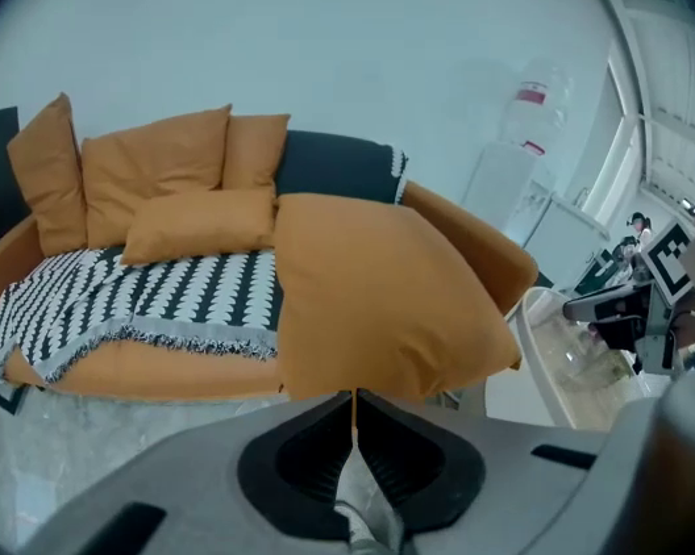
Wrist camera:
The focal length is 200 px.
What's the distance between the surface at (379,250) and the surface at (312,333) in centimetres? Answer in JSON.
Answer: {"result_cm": 16.2}
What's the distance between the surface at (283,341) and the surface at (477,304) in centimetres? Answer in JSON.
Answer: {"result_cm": 27.6}
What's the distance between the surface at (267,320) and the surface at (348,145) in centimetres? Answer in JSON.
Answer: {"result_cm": 63.8}
